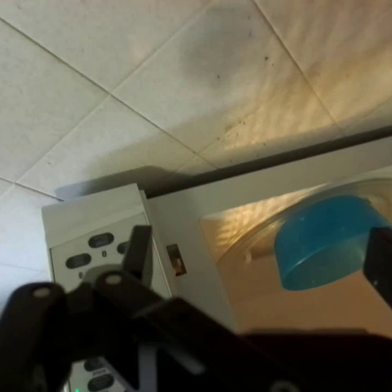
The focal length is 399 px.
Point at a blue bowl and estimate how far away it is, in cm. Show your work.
Location: (321, 239)
Opposite edges: (277, 262), (383, 216)
Size in the image = √((383 − 277)² + (262 − 216)²) = 116 px
Actual size ≈ 10.2 cm
Depth = focal length × actual size ÷ size in the image = 399 × 10.2 ÷ 116 = 35.1 cm
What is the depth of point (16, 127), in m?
0.268
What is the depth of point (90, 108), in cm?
27.4
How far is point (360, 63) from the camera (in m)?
0.322
